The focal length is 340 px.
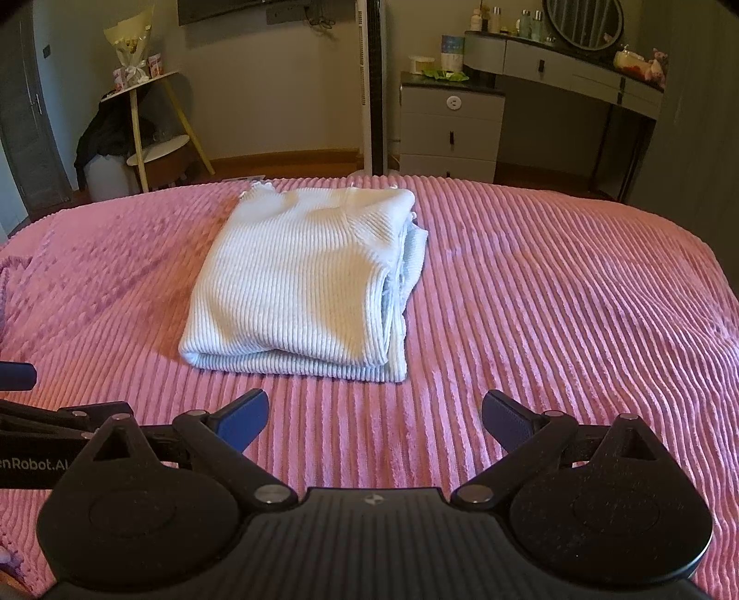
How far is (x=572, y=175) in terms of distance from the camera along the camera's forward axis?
5.399 feet

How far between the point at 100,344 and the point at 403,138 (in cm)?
126.7

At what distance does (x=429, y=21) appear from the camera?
1.121 meters

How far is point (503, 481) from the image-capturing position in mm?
61

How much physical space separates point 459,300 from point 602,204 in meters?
0.375

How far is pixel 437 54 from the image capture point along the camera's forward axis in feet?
4.054

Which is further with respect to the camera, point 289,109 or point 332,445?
point 289,109

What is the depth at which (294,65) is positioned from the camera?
54.42 inches

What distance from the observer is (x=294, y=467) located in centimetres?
21.5

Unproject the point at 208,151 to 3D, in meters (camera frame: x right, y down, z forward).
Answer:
(-0.988, -0.976, 1.713)

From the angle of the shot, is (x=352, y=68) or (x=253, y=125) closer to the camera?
(x=352, y=68)

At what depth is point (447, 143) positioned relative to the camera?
4.045ft

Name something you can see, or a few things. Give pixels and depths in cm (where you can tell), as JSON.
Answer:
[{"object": "grey drawer cabinet", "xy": [451, 129], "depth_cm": 118.8}, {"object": "small yellow-legged side table", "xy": [159, 151], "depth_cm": 143.9}, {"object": "round mirror", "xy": [584, 20]}, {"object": "tower fan", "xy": [372, 83], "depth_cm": 121.7}]

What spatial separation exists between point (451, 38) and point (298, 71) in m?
0.776

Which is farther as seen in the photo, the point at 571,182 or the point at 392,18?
the point at 571,182

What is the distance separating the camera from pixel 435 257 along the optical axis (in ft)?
1.195

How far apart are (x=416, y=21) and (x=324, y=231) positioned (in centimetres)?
150.8

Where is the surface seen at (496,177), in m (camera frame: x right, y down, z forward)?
(0.628, -0.715, 1.619)
